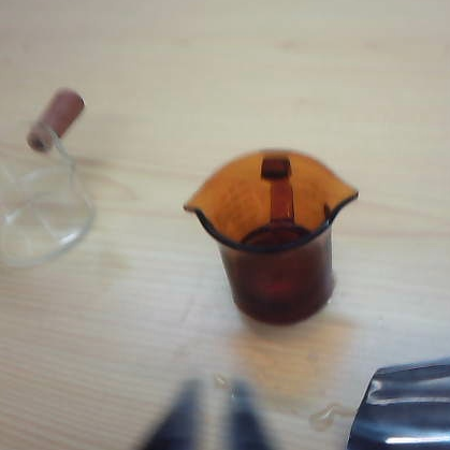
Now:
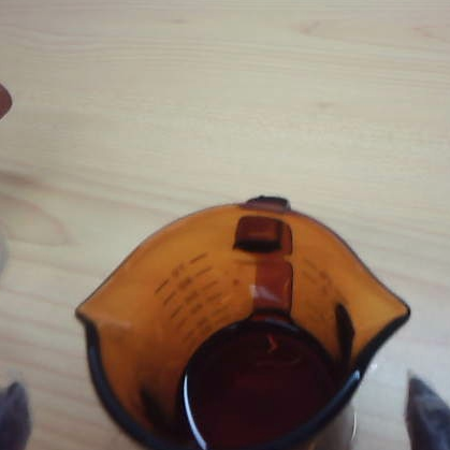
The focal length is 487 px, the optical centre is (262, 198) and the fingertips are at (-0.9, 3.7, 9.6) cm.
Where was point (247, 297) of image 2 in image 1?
[267, 209]
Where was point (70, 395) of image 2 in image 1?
[160, 281]
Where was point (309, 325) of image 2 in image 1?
[304, 223]
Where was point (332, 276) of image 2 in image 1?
[318, 184]
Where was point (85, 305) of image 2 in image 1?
[192, 202]
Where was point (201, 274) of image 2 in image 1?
[242, 193]
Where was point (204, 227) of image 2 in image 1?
[244, 164]
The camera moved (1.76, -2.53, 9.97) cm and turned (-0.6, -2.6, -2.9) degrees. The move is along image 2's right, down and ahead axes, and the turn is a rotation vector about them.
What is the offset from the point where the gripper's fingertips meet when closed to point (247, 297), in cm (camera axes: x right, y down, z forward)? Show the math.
Same point in image 1: (267, 209)
Lens distortion: small
With the camera's turn undone = (267, 209) rotated by (0.6, 2.6, 2.9) degrees = (289, 205)
Disparity in y = 205 - 297 = -92 px
Pixels from centre = 205 - 198 = 7 px
Depth = (focal length · move down - pixels from centre · move ahead) / disparity = (487 · (-2.53) - 7 · 9.97) / (-92) = (-1232.11 - 69.79) / (-92) = -1301.9 / (-92) = 14.2 cm
Right of the camera = (x - centre x) · depth / focal length = (247 - 262) · 14.2 / 487 = -0.4 cm
Down from the camera = (y - centre y) · depth / focal length = (297 - 198) · 14.2 / 487 = 2.9 cm
From the fingertips = (right, down, depth) - fingertips = (-0.4, 2.9, 14.2) - (-0.9, 3.7, 9.6) = (0.5, -0.8, 4.6) cm
If I closed now, would that point be between the fingertips? no
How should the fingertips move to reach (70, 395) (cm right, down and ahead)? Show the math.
Same point in image 1: (160, 281)
Lens distortion: small
With the camera's turn undone = (160, 281) rotated by (0.6, 2.6, 2.9) degrees = (179, 270)
Disparity in y = 270 - 395 = -125 px
Pixels from centre = 270 - 198 = 72 px
Depth = (focal length · move down - pixels from centre · move ahead) / disparity = (487 · (-2.53) - 72 · 9.97) / (-125) = (-1232.11 - 717.84) / (-125) = -1949.95 / (-125) = 15.6 cm
Right of the camera = (x - centre x) · depth / focal length = (70 - 262) · 15.6 / 487 = -6.2 cm
Down from the camera = (y - centre y) · depth / focal length = (395 - 198) · 15.6 / 487 = 6.3 cm
From the fingertips = (right, down, depth) - fingertips = (-6.2, 6.3, 15.6) - (-0.9, 3.7, 9.6) = (-5.3, 2.6, 6.0) cm
If I closed now, would that point be between the fingertips? no
